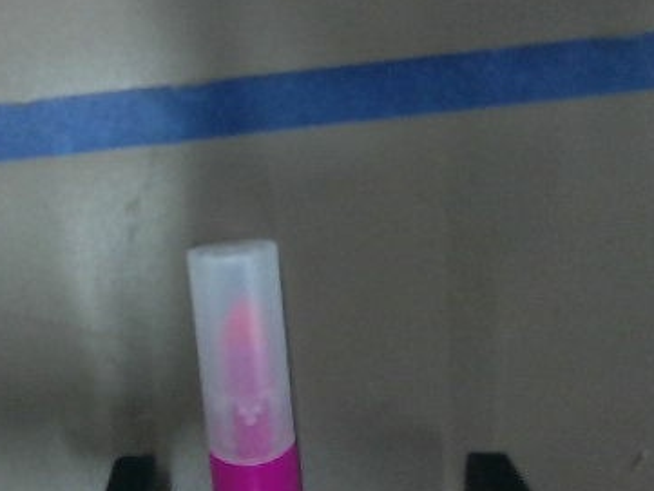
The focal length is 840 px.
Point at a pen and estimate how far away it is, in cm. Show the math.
Position in the image: (236, 301)
Edges: (209, 442), (293, 432)
Size in pixels = sqrt((293 - 209)^2 + (442 - 432)^2) = 85 px
True size: about 1.5 cm
Depth = focal length * true size / size in pixels = 840 * 1.5 / 85 = 14.8 cm
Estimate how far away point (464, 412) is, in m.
0.156
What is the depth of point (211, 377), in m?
0.147
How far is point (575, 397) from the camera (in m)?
0.156
